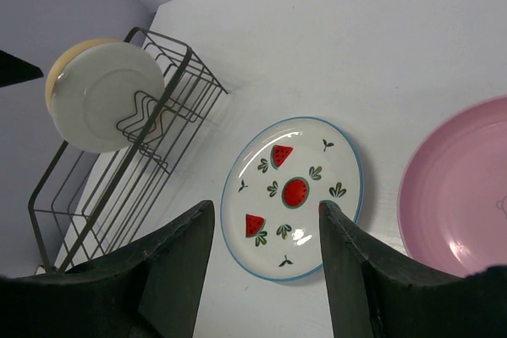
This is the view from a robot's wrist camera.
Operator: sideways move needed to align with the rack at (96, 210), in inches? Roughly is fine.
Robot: Lining my fingers up with the rack at (96, 210) takes a sideways move of 11 inches left.
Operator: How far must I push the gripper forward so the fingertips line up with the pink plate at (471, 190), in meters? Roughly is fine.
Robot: To be level with the pink plate at (471, 190), the gripper must still advance 0.10 meters.
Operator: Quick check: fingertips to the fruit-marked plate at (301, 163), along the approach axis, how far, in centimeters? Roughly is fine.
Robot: The remaining forward travel before the fingers are even with the fruit-marked plate at (301, 163) is 19 centimeters.
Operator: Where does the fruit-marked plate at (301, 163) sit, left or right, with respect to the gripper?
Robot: In the photo, the fruit-marked plate at (301, 163) is found to the right of the gripper.
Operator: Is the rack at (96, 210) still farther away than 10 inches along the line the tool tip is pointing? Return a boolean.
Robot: false
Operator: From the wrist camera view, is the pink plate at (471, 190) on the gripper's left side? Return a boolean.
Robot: false
